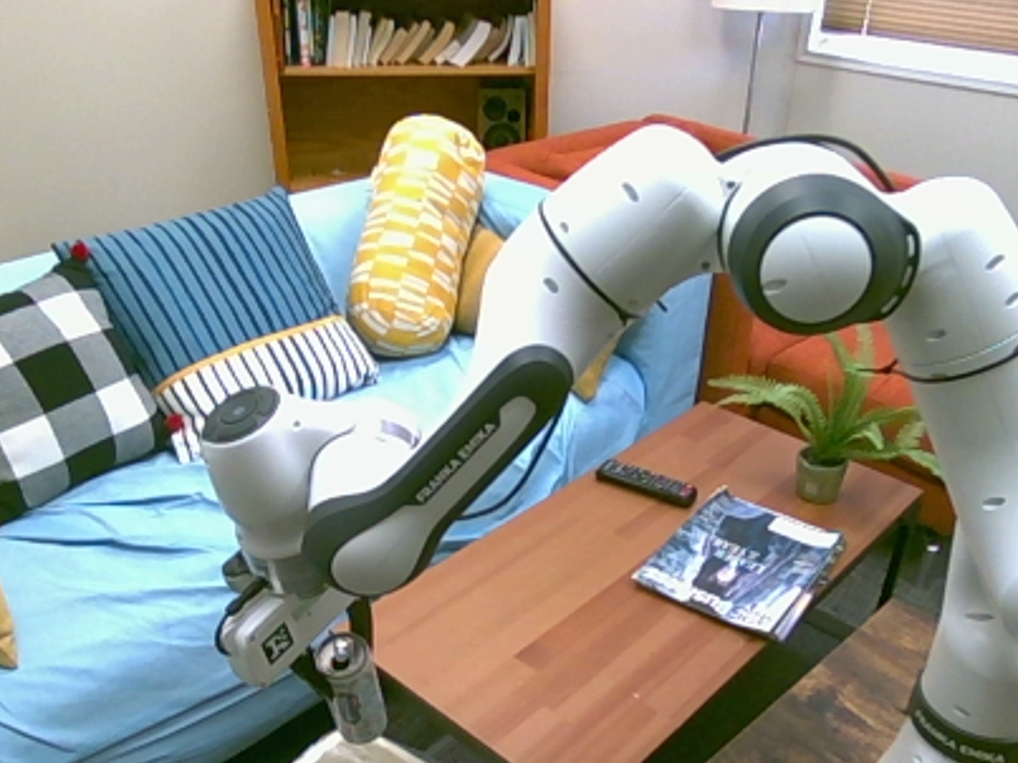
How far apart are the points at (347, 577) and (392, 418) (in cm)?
14.9
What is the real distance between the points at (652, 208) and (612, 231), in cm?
3.1
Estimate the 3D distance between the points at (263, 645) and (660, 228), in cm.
49.9
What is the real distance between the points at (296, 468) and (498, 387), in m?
0.206
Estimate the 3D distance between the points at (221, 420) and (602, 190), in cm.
35.0
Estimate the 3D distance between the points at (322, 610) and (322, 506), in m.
0.206
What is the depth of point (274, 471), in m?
0.804
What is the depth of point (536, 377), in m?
0.712
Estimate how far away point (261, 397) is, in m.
0.808
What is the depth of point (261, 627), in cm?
88.7
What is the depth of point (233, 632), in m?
0.881
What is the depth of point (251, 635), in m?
0.881
